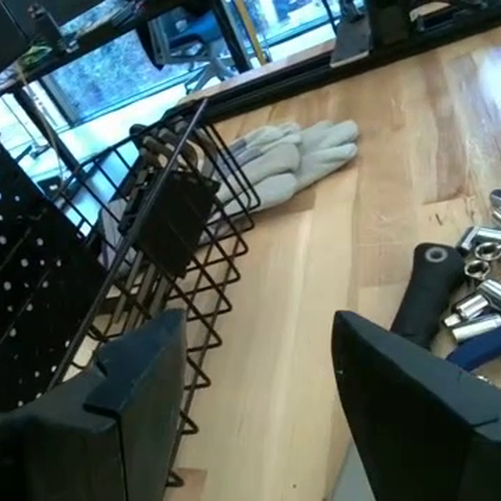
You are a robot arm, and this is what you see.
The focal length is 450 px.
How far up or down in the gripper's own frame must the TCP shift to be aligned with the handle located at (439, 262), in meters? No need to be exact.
down by 0.05

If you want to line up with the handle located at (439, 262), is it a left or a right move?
right

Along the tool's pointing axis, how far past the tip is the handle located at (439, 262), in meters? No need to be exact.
0.17

